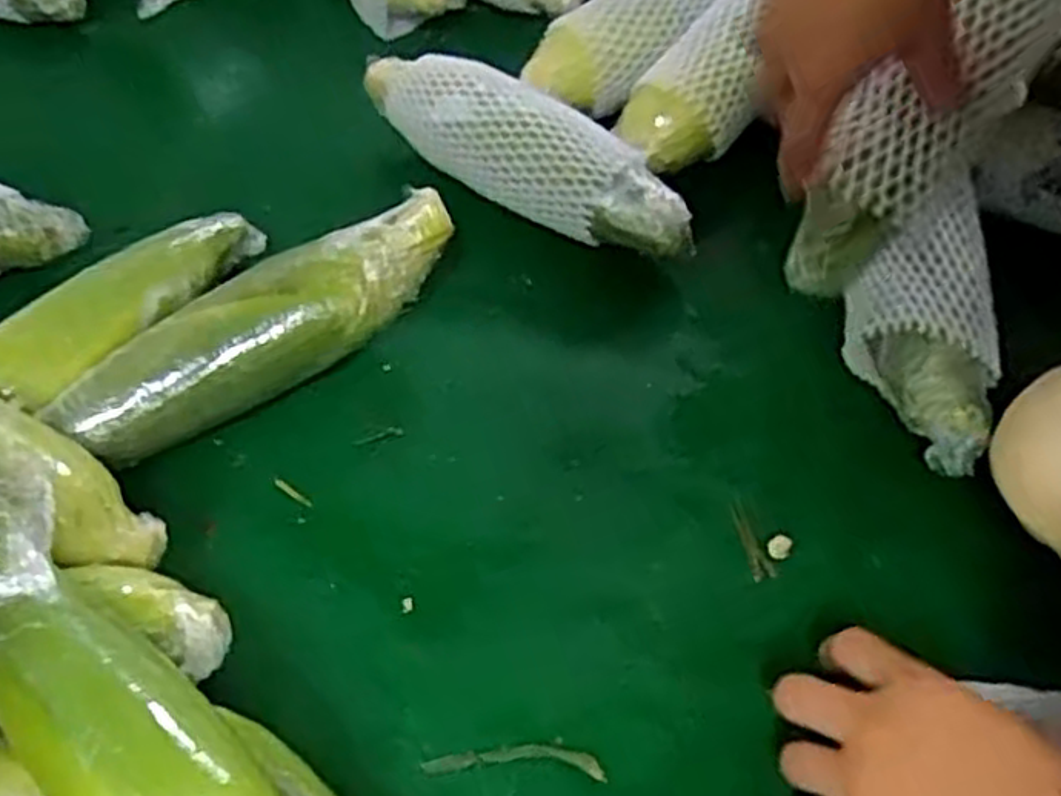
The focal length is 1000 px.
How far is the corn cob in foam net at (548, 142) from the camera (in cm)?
65.7
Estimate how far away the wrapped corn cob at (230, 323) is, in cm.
57.6
